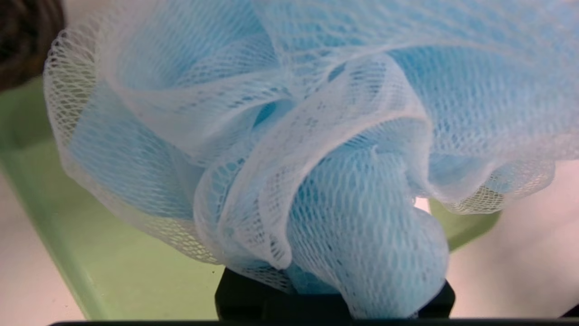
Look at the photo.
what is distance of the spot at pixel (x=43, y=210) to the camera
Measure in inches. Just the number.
8.0
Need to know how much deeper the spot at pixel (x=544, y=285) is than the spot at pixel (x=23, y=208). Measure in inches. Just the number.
5.9
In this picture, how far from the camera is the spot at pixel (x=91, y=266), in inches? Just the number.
8.4
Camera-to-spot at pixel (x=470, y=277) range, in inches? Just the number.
12.6
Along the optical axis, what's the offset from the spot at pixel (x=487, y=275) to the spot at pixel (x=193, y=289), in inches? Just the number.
-3.5
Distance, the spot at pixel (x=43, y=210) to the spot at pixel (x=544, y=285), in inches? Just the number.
20.6
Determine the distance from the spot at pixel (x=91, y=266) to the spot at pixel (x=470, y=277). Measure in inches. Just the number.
14.5
